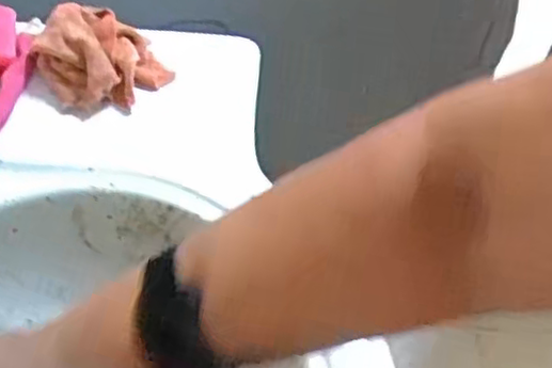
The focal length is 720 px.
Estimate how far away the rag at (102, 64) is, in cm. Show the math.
Edge pixels: (51, 12), (131, 108)
Real size ≈ 10.4 cm
Size in pixels = √((131 - 51)² + (108 - 12)²) = 125 px
Depth = focal length · real size / size in pixels = 720 · 10.4 / 125 = 59.9 cm
